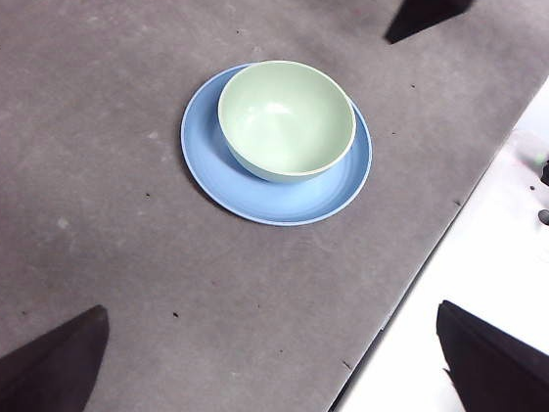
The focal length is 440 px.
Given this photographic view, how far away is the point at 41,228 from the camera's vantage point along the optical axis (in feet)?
1.341

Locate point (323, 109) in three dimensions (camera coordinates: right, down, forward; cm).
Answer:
(5.3, -10.5, 48.3)

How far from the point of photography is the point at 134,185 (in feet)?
1.446

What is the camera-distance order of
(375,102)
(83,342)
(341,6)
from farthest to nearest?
(341,6) → (375,102) → (83,342)

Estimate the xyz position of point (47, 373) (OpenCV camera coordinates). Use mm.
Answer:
(-48, 35, 94)

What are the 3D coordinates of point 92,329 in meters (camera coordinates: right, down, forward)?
(-0.046, 0.031, 0.113)

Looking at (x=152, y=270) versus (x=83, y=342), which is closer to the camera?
(x=83, y=342)

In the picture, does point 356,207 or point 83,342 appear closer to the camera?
point 83,342

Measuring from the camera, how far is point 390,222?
46.9cm

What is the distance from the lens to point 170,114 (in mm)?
485

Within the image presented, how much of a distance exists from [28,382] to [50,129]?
1.384 ft

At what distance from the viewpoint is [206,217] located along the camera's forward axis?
0.437 metres

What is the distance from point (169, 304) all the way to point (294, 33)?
1.215ft

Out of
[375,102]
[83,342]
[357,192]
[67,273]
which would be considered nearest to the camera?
[83,342]

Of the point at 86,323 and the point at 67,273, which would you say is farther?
the point at 67,273

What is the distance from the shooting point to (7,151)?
436 millimetres

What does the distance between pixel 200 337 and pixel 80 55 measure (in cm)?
33.9

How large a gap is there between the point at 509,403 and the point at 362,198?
39.4 cm

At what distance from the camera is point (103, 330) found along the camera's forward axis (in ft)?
0.395

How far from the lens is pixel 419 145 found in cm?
51.9

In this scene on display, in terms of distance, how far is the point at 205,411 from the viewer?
363mm

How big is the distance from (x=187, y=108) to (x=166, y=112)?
0.034m

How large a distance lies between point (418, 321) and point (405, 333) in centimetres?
1.8
